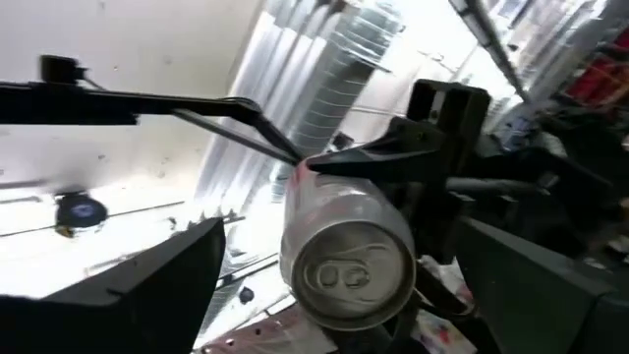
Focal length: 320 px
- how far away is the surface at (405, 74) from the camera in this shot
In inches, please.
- 49.2 in, roughly.
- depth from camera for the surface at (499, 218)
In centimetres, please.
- It's about 22.0 cm away.
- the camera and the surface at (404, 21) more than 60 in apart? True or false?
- false
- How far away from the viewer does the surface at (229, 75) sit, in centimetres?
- Estimated at 96.2 cm.
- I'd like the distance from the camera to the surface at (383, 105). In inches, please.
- The depth is 51.1 in.
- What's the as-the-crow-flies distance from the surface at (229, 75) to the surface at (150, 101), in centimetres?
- Approximately 56.4 cm.
